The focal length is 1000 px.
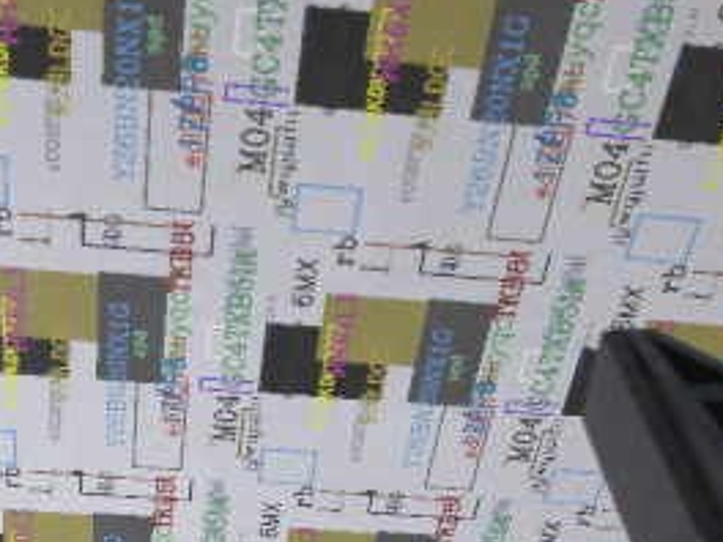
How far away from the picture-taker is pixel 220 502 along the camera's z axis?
0.698ft

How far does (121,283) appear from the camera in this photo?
181mm

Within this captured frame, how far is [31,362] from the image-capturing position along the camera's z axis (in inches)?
7.45

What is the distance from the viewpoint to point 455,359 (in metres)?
0.197
